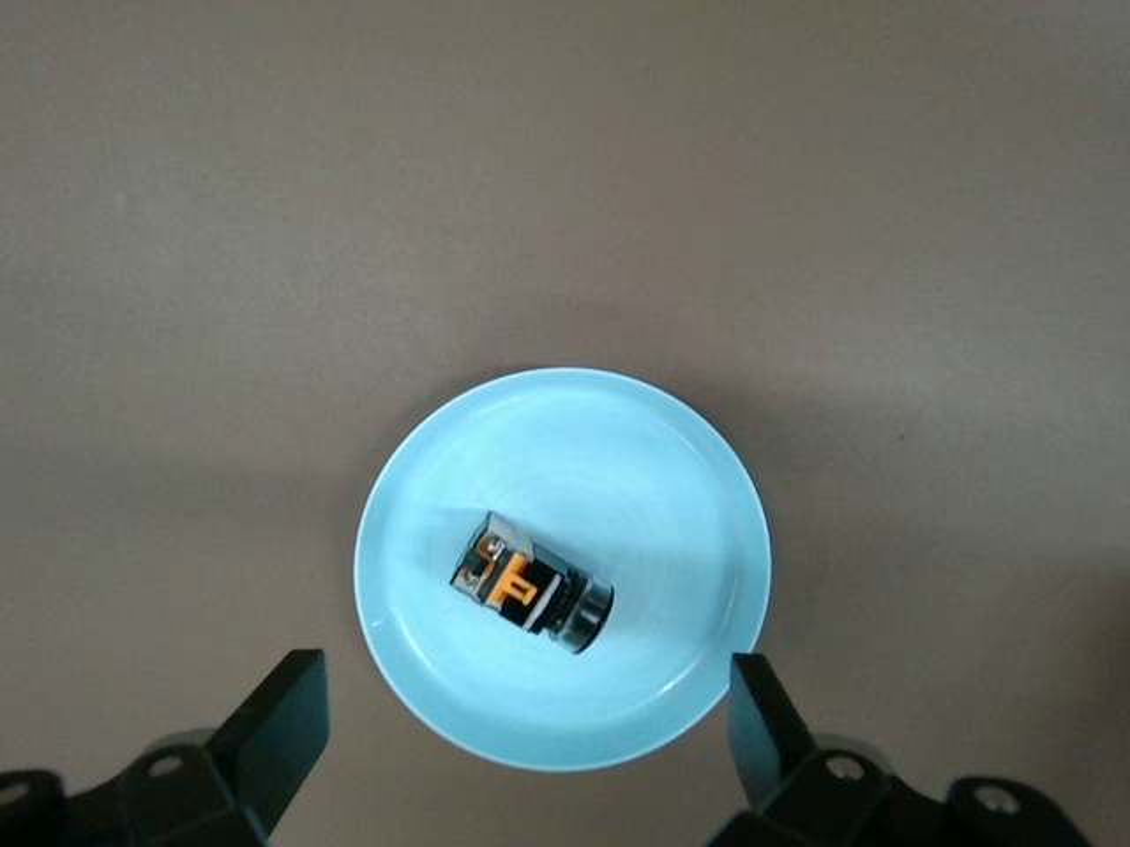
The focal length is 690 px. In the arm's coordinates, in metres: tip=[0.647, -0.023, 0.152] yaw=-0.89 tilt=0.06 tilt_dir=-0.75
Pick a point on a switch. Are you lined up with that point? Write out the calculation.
Switch: pixel (530, 584)
Going straight down, the gripper lands at: (529, 555)
Gap right in the picture ≈ 0.001 m
Gap up in the picture ≈ -0.012 m
Picture right, in the arm's axes = (cos(yaw), sin(yaw)) = (cos(-0.89), sin(-0.89)) = (0.629, -0.777)
Picture up, in the arm's axes = (-sin(yaw), cos(yaw)) = (0.777, 0.629)
Move = gap right × picture right + gap up × picture up = 0.001 × (0.629, -0.777) + (-0.012) × (0.777, 0.629) = (-0.009, -0.008) m
Target = tip + move = (0.647, -0.023) + (-0.009, -0.008) = (0.638, -0.031) m
Distance to move = √((-0.009)² + (-0.008)²) = 0.012 m
Lined up (within 0.02 m)? 0.012 < 0.02, so yes
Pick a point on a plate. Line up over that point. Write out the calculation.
Plate: pixel (618, 459)
Going straight down, the gripper lands at: (529, 555)
Gap right in the picture ≈ 0.042 m
Gap up in the picture ≈ 0.036 m
Picture right, in the arm's axes = (cos(yaw), sin(yaw)) = (cos(-0.89), sin(-0.89)) = (0.629, -0.777)
Picture up, in the arm's axes = (-sin(yaw), cos(yaw)) = (0.777, 0.629)
Move = gap right × picture right + gap up × picture up = 0.042 × (0.629, -0.777) + 0.036 × (0.777, 0.629) = (0.054, -0.010) m
Target = tip + move = (0.647, -0.023) + (0.054, -0.010) = (0.701, -0.033) m
Distance to move = √(0.054² + (-0.010)²) = 0.055 m
Lined up already (within 0.02 m)? 0.055 ≥ 0.02, so no
